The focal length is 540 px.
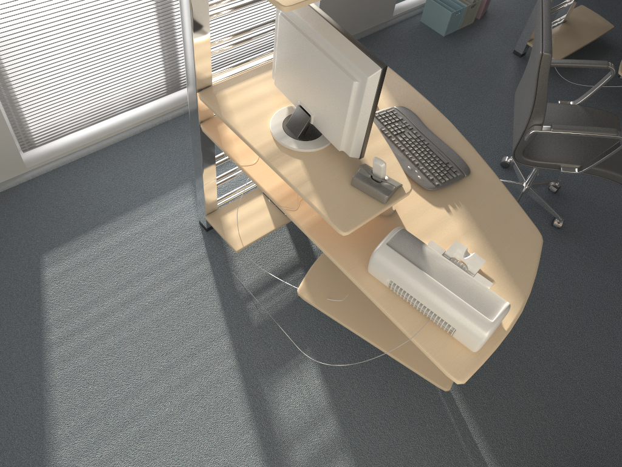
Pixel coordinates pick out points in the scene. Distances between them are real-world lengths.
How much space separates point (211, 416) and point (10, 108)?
1754 mm

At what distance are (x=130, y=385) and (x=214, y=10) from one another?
2046mm

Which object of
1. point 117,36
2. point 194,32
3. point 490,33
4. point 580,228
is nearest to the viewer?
point 194,32

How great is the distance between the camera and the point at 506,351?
2.53m

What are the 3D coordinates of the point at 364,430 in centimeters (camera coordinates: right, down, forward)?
(22, 82, 223)

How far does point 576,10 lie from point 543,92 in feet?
8.37

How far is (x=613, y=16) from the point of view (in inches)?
181

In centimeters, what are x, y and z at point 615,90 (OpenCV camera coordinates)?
(221, -104, 392)

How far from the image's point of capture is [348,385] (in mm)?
2345

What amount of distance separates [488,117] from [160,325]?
249 cm

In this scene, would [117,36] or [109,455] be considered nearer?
[109,455]

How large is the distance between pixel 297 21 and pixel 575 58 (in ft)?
10.5

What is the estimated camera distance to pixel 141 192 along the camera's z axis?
2868 millimetres

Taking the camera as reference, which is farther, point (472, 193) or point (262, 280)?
point (262, 280)

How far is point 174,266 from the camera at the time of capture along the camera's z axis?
2.61m

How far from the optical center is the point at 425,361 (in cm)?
215

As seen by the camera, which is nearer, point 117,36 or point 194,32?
point 194,32

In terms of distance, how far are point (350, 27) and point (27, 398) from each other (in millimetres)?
3073

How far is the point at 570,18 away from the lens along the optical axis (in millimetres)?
4213

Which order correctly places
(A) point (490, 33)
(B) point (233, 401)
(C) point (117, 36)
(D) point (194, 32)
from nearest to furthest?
1. (D) point (194, 32)
2. (B) point (233, 401)
3. (C) point (117, 36)
4. (A) point (490, 33)

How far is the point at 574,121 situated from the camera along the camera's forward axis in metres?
2.77

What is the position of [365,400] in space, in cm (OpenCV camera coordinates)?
(23, 72, 231)

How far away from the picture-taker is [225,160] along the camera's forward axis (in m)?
2.51
